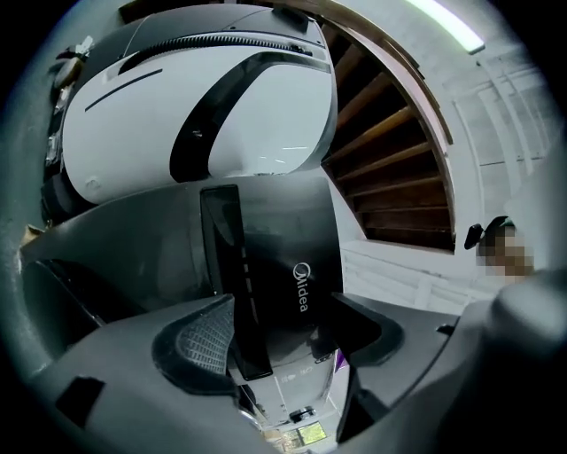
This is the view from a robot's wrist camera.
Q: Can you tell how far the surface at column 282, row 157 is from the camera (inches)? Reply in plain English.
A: The distance between the lens and the surface at column 282, row 157 is 14.2 in.
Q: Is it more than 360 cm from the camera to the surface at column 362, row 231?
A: No.
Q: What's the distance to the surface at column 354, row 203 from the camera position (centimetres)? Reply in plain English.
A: The estimated depth of the surface at column 354, row 203 from the camera is 173.1 cm.
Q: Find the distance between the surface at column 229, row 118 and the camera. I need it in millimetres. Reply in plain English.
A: The distance from the camera to the surface at column 229, row 118 is 230 mm.
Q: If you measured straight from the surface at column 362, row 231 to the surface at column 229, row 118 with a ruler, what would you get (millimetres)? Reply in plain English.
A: A string stretched from the surface at column 362, row 231 to the surface at column 229, row 118 would measure 2097 mm.
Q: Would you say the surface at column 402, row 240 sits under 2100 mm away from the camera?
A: Yes.
